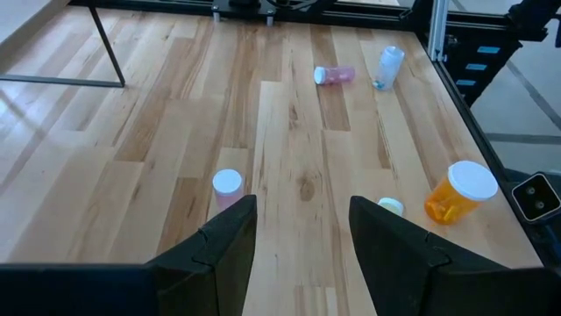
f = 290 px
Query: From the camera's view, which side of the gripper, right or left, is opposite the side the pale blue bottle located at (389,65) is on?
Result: left
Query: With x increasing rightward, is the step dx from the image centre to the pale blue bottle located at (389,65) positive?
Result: yes
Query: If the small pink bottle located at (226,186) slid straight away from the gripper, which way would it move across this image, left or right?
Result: left
